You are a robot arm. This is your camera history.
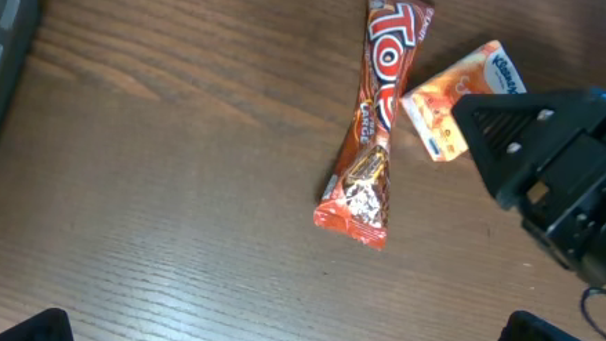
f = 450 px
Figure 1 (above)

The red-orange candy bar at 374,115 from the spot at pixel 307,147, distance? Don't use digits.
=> Fifty-three millimetres.
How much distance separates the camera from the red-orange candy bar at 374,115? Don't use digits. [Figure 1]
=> Three hundred eleven millimetres.
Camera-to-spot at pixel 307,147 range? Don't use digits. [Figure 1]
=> Three hundred twenty-six millimetres.
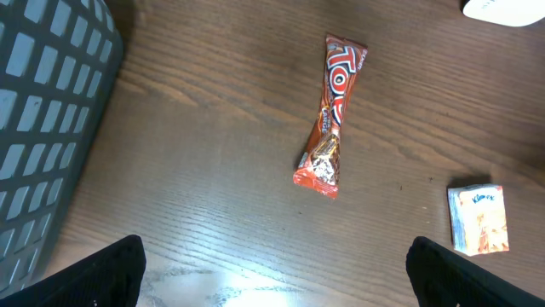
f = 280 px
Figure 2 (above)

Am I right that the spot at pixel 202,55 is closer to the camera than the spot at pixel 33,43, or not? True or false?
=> False.
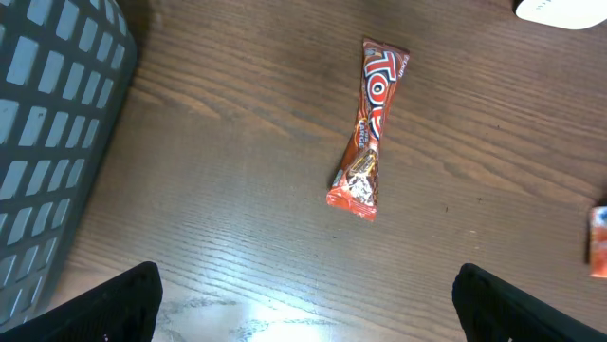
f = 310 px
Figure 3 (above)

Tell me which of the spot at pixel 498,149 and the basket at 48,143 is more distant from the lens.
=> The spot at pixel 498,149.
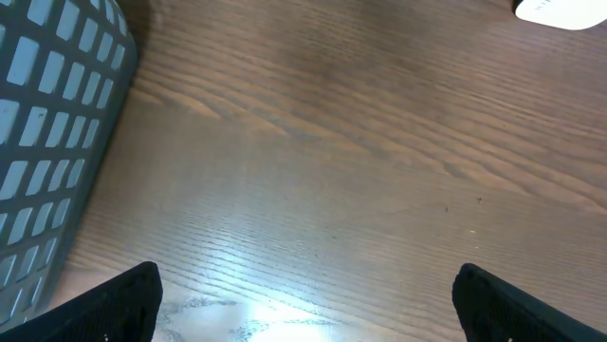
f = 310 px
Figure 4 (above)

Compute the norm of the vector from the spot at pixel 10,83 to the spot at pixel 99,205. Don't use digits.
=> One hundred seventy-eight millimetres.
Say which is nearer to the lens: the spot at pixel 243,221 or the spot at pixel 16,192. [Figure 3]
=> The spot at pixel 16,192.
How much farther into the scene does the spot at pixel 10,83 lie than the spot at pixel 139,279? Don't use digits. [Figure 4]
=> Seventy-nine millimetres.
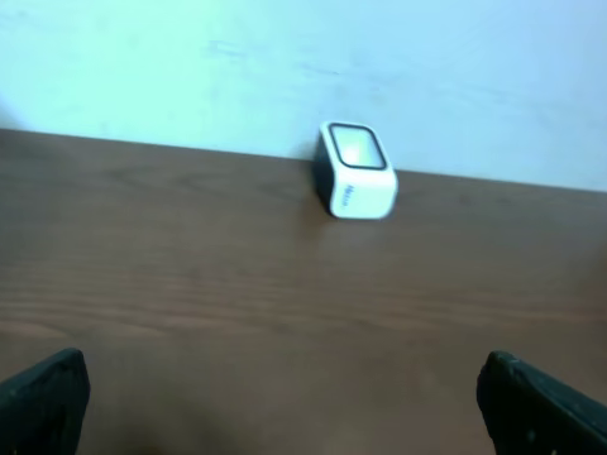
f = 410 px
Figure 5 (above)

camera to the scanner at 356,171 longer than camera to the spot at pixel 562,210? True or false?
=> False.
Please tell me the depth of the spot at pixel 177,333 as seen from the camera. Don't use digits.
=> Three hundred thirty-one millimetres.
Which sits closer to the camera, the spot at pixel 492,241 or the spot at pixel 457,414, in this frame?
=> The spot at pixel 457,414.
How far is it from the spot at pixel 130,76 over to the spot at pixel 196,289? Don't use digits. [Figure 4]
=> Two hundred twenty-nine millimetres.
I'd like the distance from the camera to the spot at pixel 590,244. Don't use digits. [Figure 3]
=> Three hundred thirty-eight millimetres.
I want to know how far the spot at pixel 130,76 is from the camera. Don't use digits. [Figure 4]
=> Three hundred ten millimetres.
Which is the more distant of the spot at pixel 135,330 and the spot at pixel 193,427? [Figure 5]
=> The spot at pixel 135,330.
